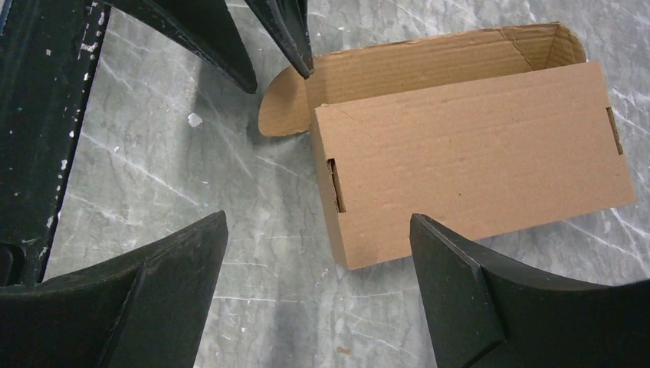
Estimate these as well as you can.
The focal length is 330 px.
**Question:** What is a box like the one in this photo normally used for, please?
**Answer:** It is normally used for storing, packing or shipping things.

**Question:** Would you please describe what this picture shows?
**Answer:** An open brown cardboard box sits on a grey, marble-patterned surface, with black gripper fingers at the bottom edge and other dark parts at the top left and along the left side.

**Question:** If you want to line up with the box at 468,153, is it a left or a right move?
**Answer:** Right, that's it.

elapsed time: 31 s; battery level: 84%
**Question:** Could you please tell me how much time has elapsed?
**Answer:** The elapsed time is 31 seconds.

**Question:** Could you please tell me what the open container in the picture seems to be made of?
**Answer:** It seems to be made of brown cardboard.

